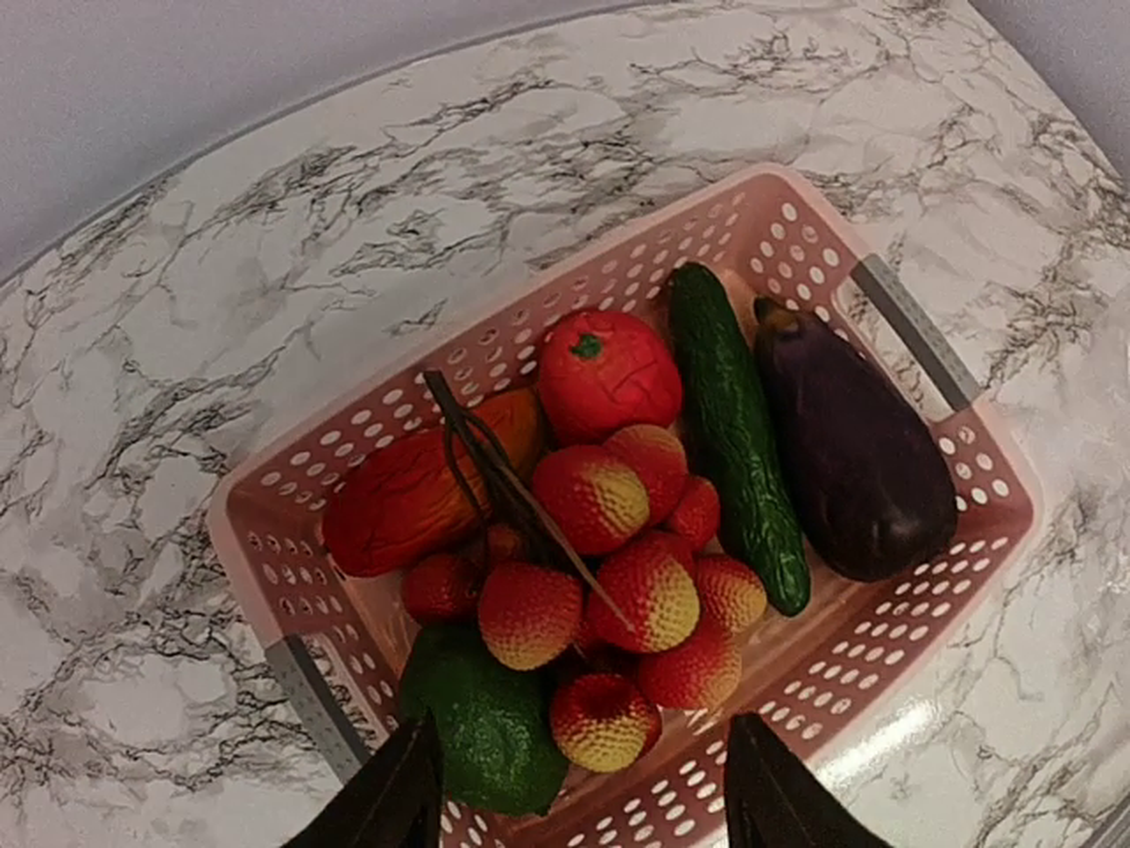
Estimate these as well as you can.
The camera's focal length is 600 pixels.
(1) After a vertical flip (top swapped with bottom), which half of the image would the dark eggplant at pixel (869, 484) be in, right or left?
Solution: Right
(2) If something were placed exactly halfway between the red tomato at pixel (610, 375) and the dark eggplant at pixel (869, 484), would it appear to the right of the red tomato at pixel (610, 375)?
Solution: Yes
